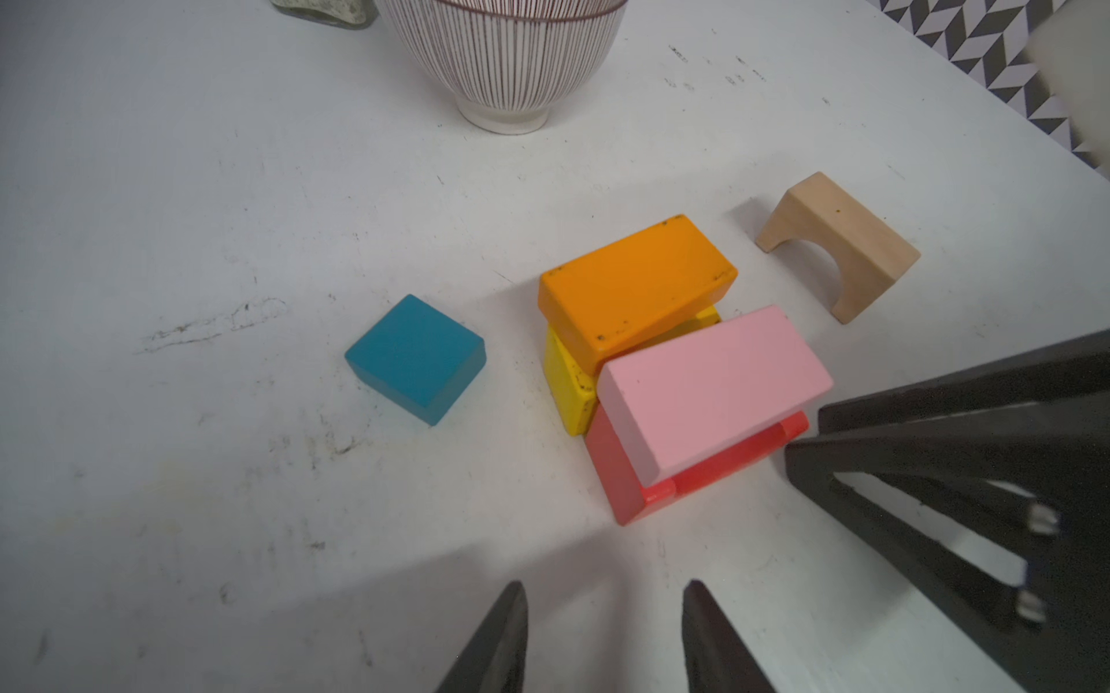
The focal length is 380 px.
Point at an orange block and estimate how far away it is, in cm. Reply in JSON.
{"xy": [630, 290], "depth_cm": 11.5}
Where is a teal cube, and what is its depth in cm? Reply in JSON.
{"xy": [418, 357], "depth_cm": 12.2}
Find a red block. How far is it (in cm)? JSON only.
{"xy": [633, 501], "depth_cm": 10.9}
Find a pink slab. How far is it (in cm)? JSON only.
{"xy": [695, 393], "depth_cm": 10.1}
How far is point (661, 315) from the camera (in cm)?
11.3
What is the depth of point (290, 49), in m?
0.20
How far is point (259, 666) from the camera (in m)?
0.09
